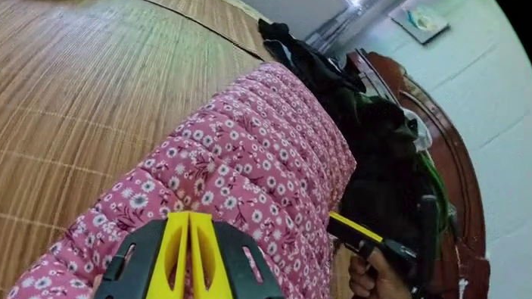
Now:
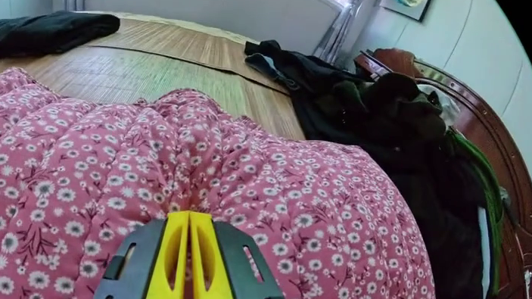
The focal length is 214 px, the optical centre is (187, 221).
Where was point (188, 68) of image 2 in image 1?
[227, 48]
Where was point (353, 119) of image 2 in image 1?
[345, 125]
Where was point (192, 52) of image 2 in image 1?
[223, 26]
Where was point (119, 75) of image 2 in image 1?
[177, 45]
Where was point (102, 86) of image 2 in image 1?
[169, 57]
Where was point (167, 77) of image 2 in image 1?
[216, 58]
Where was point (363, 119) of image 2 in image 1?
[353, 129]
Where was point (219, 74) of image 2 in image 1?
[250, 59]
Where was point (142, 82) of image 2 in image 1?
[200, 60]
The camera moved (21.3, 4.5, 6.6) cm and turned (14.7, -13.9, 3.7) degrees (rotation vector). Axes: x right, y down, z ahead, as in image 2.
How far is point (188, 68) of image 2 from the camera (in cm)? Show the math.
Same point in image 1: (227, 48)
Lens distortion: too large to triangulate
Depth by eye: about 49.9 cm
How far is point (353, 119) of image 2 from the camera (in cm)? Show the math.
Same point in image 1: (345, 125)
Lens distortion: too large to triangulate
Depth by eye: about 43.7 cm
